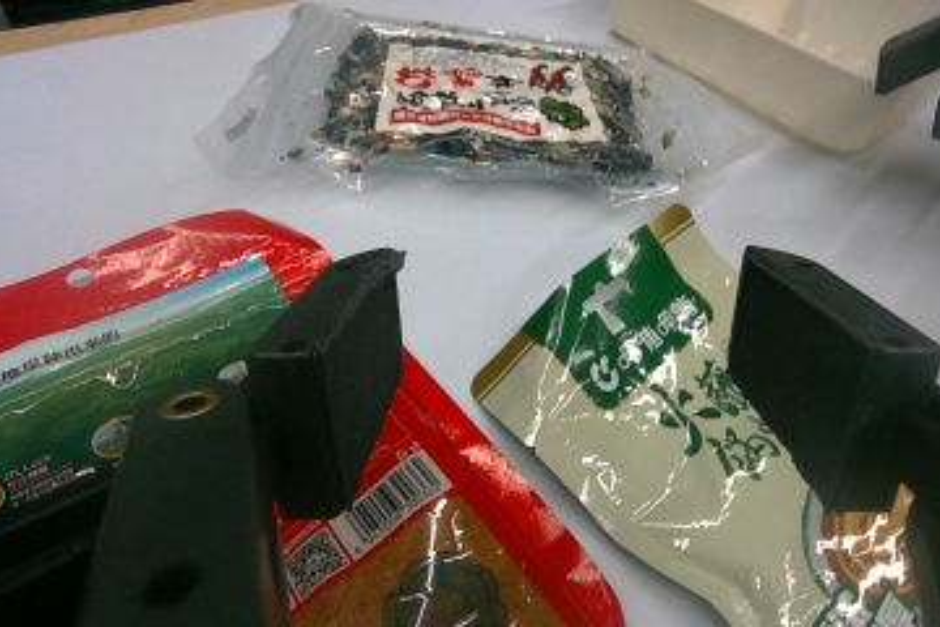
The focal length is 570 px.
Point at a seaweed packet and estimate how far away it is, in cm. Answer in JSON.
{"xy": [377, 92], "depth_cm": 30.1}
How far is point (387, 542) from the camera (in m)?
0.144
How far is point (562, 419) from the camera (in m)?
0.192
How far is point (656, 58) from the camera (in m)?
0.411
